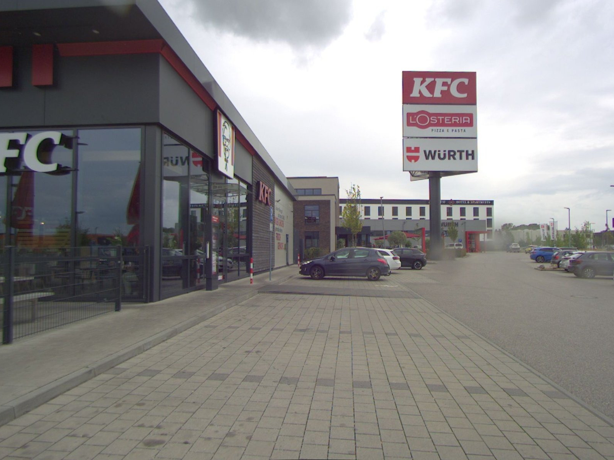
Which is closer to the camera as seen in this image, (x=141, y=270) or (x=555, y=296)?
(x=141, y=270)

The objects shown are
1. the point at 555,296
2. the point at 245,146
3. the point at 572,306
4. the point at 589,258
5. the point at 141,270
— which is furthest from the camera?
the point at 589,258

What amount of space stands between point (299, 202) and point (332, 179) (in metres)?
5.90

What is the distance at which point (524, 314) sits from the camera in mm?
8248

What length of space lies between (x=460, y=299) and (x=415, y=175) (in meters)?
36.8

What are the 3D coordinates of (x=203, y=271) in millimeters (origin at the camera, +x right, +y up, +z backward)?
(-3111, -1202, -11439)

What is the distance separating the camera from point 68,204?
30.2 feet

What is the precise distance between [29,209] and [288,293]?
10.1m

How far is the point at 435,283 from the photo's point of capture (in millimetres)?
15074

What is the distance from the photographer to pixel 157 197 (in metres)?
9.34

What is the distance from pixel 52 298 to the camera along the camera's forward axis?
29.8 ft

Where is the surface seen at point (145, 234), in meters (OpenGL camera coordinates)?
(-3.77, -0.09, -8.96)

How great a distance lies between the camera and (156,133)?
30.1 ft

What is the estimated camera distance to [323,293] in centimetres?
1111

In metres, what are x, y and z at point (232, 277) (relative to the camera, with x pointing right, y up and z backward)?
(-3.00, -1.83, -15.31)

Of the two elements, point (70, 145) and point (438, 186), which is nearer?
point (70, 145)

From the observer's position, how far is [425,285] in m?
13.9

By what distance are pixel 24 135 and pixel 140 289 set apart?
177 inches

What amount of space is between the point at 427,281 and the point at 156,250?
10953 mm

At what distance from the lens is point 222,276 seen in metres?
14.4

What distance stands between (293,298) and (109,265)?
4.50 metres

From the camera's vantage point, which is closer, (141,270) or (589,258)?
(141,270)

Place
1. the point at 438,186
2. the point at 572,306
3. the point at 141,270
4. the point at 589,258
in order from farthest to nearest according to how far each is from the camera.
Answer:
the point at 438,186 > the point at 589,258 > the point at 572,306 > the point at 141,270
